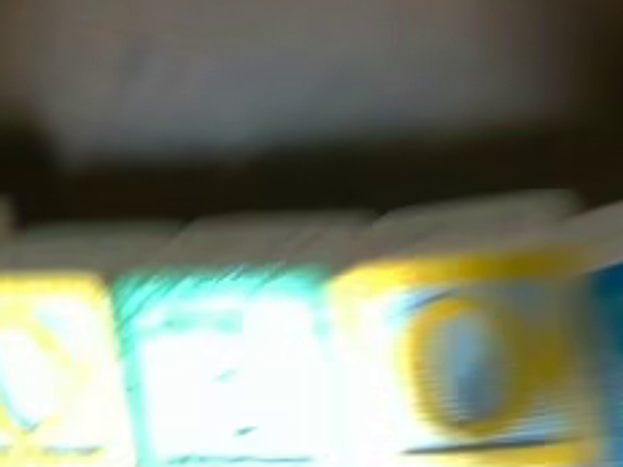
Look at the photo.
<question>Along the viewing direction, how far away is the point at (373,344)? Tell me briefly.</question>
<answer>About 4.2 inches from the camera.</answer>
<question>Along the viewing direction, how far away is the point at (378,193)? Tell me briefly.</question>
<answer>About 5.3 inches from the camera.</answer>
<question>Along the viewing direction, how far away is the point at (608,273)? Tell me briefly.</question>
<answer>About 3.9 inches from the camera.</answer>
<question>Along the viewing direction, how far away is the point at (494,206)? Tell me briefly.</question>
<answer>About 5.1 inches from the camera.</answer>
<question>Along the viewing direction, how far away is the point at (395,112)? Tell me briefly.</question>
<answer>About 5.1 inches from the camera.</answer>
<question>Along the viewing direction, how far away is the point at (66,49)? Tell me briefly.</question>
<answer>About 5.5 inches from the camera.</answer>
